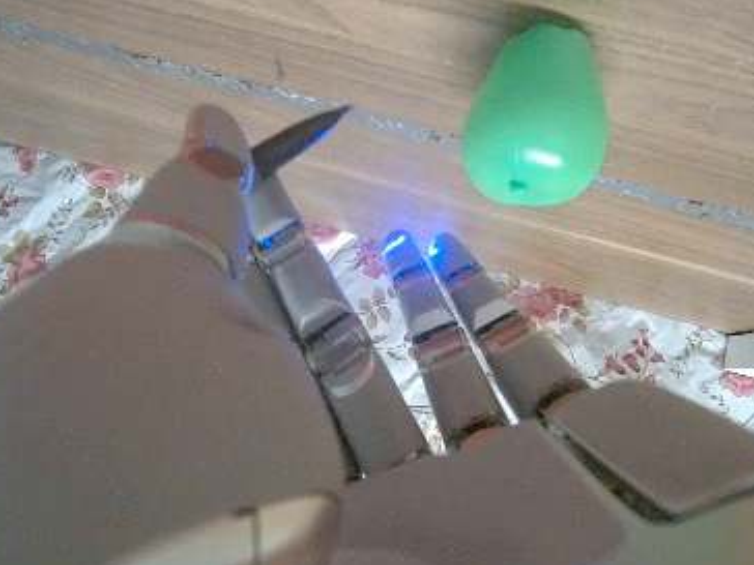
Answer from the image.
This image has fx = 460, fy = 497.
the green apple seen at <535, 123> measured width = 6.2 cm
